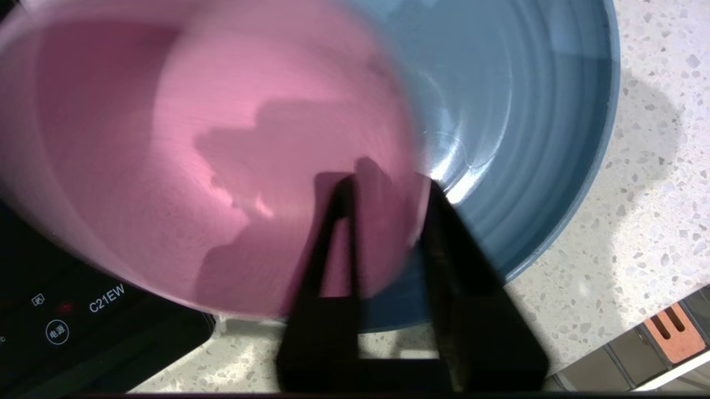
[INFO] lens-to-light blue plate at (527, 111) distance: 159 mm
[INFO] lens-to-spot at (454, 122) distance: 167 mm
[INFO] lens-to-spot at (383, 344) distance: 175 mm
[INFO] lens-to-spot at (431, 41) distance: 166 mm
